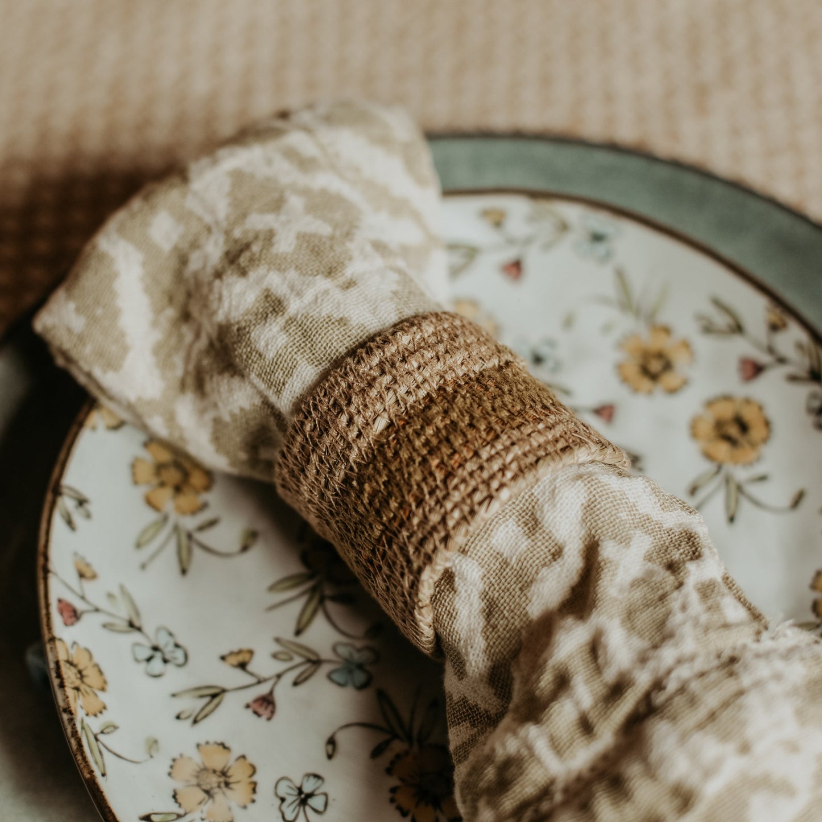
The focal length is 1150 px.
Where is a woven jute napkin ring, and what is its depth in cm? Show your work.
Position in the image: (422, 452)
Edges: (328, 538), (520, 361)
Span in the image = √((520 − 328)² + (538 − 361)²) = 261 px
Real span ≈ 4.8 cm
Depth = focal length × real span ÷ span in the image = 1150 × 4.8 ÷ 261 = 21.1 cm
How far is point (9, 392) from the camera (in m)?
0.275
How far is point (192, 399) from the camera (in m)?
0.244
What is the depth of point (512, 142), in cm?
29.6
